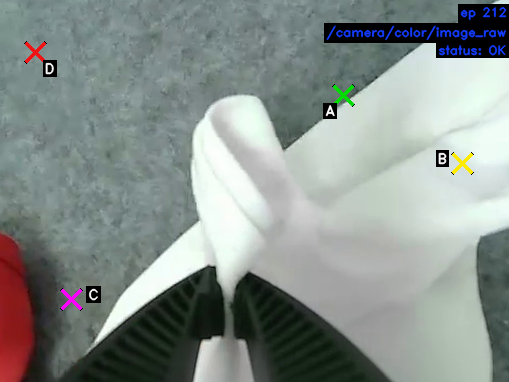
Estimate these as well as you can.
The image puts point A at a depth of 212 millimeters.
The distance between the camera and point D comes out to 269 millimeters.
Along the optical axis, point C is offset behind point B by 41 millimeters.
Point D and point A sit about 181 millimeters from each other.
